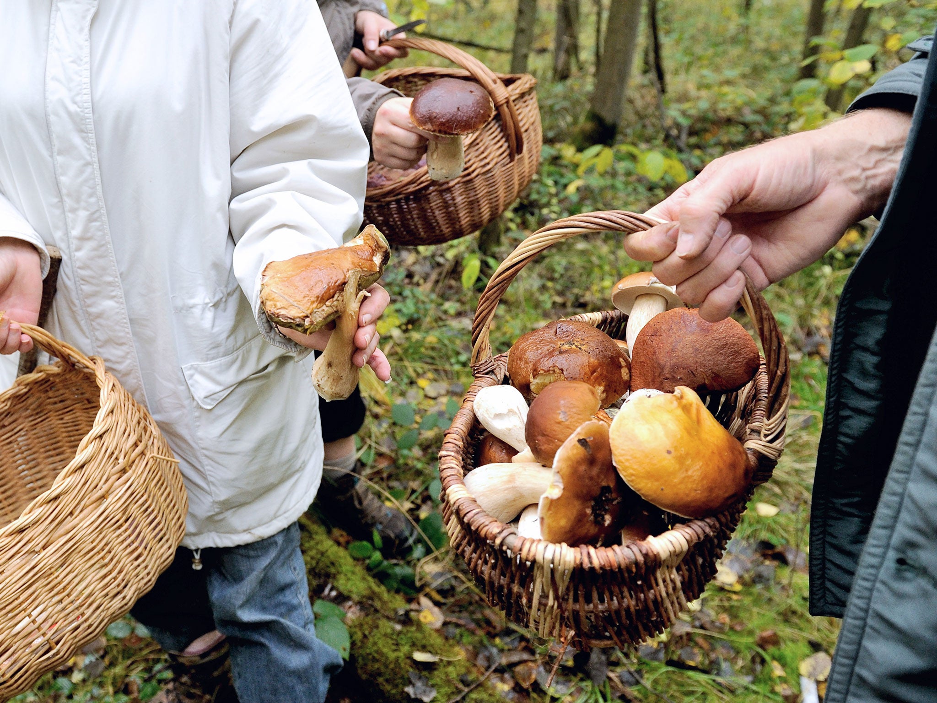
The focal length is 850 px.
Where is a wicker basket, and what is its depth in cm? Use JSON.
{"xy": [608, 571], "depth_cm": 56.1}
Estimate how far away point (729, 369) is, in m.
0.675
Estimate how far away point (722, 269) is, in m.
0.617
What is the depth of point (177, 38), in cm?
66.7
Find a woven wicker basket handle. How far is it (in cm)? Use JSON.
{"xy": [629, 227], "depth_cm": 65.0}
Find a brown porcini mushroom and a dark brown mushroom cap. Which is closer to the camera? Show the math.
Brown porcini mushroom: at (326, 302), depth ≈ 60.3 cm
Dark brown mushroom cap: at (692, 354), depth ≈ 66.3 cm
Comparison: 60.3 < 66.3
Answer: brown porcini mushroom
